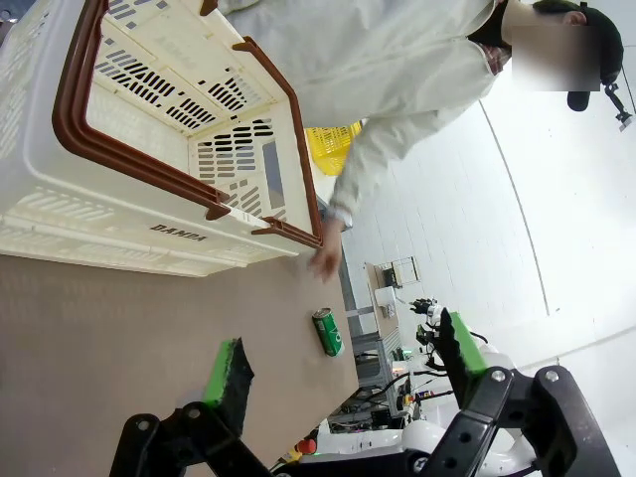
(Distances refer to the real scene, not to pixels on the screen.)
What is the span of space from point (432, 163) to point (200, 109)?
4.750 m

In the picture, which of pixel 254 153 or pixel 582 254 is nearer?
pixel 254 153

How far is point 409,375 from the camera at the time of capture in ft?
8.961

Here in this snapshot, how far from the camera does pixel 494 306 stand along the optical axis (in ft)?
14.001

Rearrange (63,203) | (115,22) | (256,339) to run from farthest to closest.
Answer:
1. (256,339)
2. (115,22)
3. (63,203)

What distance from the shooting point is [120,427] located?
310 mm

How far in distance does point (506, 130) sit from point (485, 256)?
182.2 centimetres

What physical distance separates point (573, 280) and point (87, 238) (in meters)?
5.081

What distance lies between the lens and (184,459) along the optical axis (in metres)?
0.099

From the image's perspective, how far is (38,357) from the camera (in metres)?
0.247

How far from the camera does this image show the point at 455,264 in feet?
14.901

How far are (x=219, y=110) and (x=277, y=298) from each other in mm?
418

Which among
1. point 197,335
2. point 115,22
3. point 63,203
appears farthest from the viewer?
point 197,335

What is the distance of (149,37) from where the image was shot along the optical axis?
331 mm

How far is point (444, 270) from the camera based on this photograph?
4596mm

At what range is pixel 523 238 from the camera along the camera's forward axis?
4.219m

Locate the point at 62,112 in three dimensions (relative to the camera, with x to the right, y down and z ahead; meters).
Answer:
(-0.118, -0.061, 0.128)

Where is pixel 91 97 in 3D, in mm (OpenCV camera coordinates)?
(-290, -188, 369)

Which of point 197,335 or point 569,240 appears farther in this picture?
point 569,240

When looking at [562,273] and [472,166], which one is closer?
[562,273]

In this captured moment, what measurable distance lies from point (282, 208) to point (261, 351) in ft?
0.977

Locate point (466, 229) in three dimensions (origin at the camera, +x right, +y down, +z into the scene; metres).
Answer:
(1.980, -0.214, 4.541)

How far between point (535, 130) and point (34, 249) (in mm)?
5434
